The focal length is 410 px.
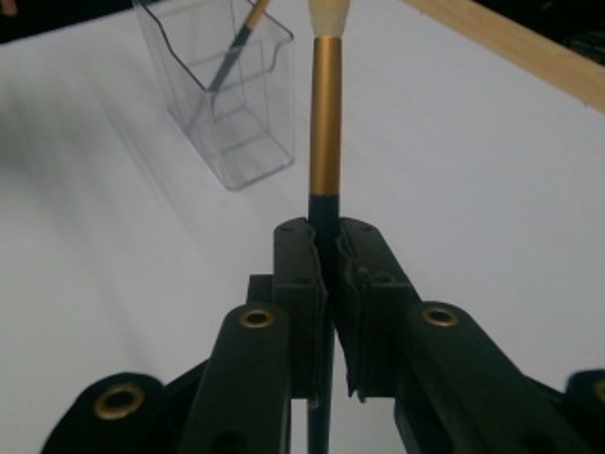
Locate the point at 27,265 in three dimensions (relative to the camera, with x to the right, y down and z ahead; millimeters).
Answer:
(-181, 26, 262)

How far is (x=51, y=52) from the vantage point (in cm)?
41.3

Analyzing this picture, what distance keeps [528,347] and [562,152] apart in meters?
0.175

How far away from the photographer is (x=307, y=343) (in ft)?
0.229

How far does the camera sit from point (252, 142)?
28.2 centimetres

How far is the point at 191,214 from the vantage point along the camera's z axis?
0.289 metres

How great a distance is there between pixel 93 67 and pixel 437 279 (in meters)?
0.373

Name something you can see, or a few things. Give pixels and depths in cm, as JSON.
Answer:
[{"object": "organiser", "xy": [222, 86], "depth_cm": 23.9}]

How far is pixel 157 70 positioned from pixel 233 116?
4.26 inches

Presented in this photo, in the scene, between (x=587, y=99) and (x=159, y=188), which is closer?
(x=159, y=188)

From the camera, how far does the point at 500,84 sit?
0.381m

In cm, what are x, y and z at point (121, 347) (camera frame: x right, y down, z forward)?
(-10.3, 6.9, 23.0)

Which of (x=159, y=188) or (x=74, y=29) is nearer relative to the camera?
(x=159, y=188)

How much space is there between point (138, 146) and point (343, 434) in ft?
0.854

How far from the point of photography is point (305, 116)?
13.95 inches

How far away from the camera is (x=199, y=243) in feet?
0.901

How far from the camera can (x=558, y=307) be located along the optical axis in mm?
249

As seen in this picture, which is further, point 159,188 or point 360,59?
point 360,59
